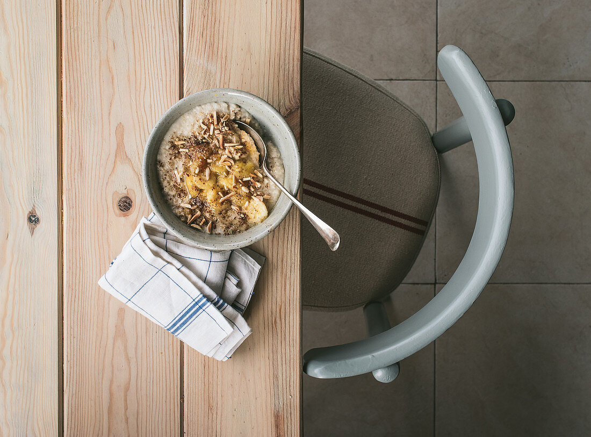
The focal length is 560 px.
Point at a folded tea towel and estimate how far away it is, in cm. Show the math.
Pixel: (186, 287)
Opposite edges: (120, 254), (250, 329)
Size in pixels = √((250 − 120)² + (329 − 254)²) = 150 px
True size ≈ 16.0 cm
Distance = focal length × true size ÷ size in pixels = 560 × 16.0 ÷ 150 = 59.7 cm
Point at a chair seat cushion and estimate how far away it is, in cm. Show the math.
Pixel: (361, 186)
Opposite edges: (356, 72), (365, 301)
Size in pixels = √((365 − 356)² + (301 − 72)²) = 229 px
True size ≈ 34.5 cm
Distance = focal length × true size ÷ size in pixels = 560 × 34.5 ÷ 229 = 84.4 cm
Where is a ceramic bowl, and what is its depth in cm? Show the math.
Pixel: (267, 133)
Opposite edges: (172, 231), (272, 107)
Size in pixels = √((272 − 172)² + (231 − 107)²) = 159 px
True size ≈ 15.3 cm
Distance = focal length × true size ÷ size in pixels = 560 × 15.3 ÷ 159 = 53.9 cm
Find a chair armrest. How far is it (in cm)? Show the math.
Pixel: (476, 251)
Opposite edges: (382, 367), (497, 109)
Size in pixels = √((497 − 382)² + (367 − 109)²) = 282 px
True size ≈ 32.0 cm
Distance = focal length × true size ÷ size in pixels = 560 × 32.0 ÷ 282 = 63.5 cm
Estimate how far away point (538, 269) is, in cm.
123.4
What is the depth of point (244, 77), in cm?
61.4
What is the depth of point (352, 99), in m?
0.83
